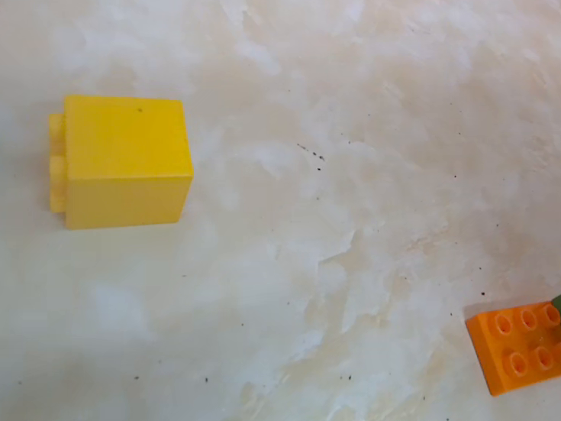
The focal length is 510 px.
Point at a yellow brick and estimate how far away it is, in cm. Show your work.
Location: (117, 140)
Endpoints: (120, 98), (122, 225)
Apparent span = √((122 − 120)² + (225 − 98)²) = 127 px
Actual span ≈ 4.2 cm
Depth = focal length × actual span ÷ apparent span = 510 × 4.2 ÷ 127 = 16.9 cm
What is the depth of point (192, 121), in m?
0.227
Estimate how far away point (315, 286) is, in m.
0.211
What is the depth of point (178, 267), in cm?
19.0
